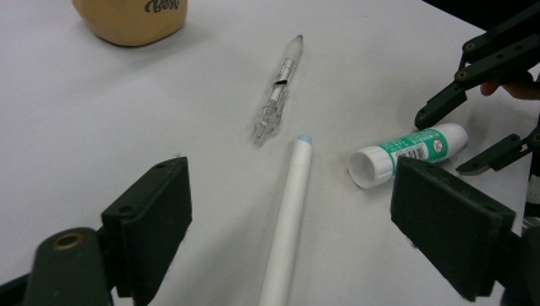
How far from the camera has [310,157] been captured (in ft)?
0.588

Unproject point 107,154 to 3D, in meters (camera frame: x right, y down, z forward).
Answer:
(-0.094, 0.001, 0.159)

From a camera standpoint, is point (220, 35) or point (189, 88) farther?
point (220, 35)

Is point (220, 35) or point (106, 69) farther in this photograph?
point (220, 35)

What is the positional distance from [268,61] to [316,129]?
8.4 cm

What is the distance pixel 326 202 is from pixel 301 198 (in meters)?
0.022

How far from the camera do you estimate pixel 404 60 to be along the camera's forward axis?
0.306 metres

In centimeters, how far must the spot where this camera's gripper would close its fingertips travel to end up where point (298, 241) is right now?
5.7

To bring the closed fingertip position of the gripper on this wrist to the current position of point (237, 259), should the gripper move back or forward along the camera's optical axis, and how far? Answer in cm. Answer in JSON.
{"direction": "forward", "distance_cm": 2.6}

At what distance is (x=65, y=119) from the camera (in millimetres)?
167

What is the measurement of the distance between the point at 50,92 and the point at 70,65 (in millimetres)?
29

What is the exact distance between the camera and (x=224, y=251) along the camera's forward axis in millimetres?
141

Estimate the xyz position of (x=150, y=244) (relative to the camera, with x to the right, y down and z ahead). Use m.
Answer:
(-0.030, 0.023, 0.069)

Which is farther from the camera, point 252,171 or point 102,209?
point 252,171

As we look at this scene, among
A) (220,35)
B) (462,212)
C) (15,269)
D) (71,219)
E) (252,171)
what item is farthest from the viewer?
(220,35)

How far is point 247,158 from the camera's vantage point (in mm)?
179

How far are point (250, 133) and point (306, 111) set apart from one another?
2.11 inches

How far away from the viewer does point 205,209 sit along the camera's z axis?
152 mm

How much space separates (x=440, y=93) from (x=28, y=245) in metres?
0.270

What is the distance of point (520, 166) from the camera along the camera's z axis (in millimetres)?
236

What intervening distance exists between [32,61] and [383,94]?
0.279 meters

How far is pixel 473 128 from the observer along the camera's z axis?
0.841 ft

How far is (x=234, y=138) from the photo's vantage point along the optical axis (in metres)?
0.187

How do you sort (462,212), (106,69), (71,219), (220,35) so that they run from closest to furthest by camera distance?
(462,212) → (71,219) → (106,69) → (220,35)

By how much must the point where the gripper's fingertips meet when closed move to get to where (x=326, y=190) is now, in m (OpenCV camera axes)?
(0.027, 0.016, 0.064)

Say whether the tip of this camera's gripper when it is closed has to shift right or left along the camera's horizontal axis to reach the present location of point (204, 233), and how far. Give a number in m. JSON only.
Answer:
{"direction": "left", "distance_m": 0.044}

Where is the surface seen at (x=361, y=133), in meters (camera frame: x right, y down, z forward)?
(0.072, -0.016, 0.218)
